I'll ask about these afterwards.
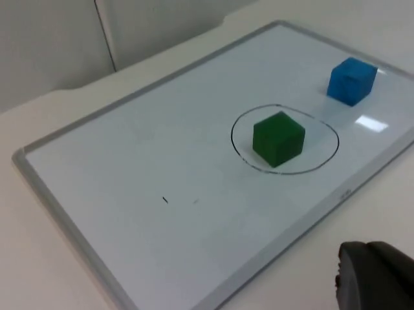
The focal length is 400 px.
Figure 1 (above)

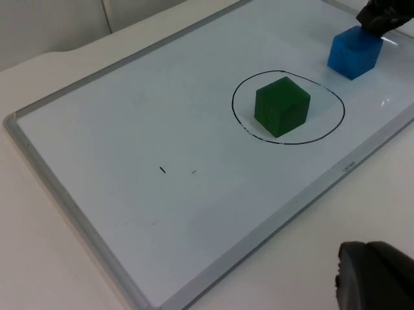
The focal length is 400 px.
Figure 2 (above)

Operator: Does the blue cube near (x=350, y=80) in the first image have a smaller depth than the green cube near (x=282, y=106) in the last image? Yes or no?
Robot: No
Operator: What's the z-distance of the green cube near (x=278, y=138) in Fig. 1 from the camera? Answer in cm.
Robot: 51.6
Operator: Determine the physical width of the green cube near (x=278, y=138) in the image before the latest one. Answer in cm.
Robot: 7.3
